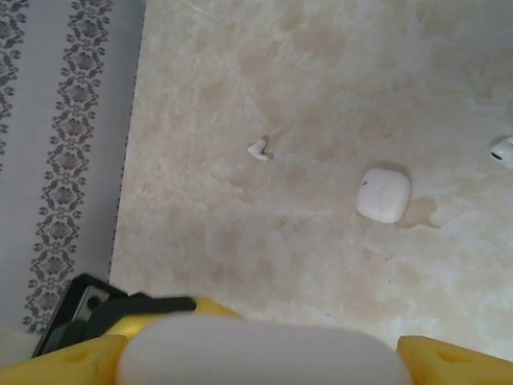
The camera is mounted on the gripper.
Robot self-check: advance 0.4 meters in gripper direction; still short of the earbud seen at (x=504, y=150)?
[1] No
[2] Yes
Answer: [1]
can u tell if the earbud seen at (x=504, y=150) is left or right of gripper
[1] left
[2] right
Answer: [2]
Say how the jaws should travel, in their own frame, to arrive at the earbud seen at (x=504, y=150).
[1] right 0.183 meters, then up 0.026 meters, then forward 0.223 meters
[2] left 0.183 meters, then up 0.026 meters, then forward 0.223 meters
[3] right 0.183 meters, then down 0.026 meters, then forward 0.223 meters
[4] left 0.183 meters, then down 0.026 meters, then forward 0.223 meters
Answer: [3]
